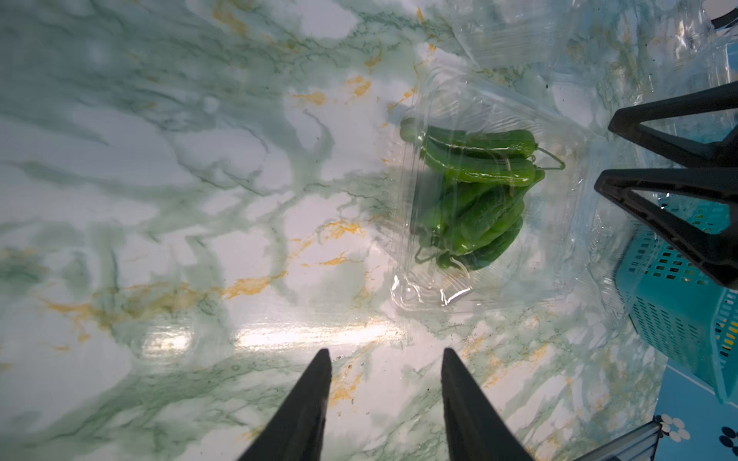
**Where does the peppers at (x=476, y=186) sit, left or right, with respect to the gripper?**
right

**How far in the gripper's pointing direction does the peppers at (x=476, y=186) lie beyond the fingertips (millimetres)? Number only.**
117

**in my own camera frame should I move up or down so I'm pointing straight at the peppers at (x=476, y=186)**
up

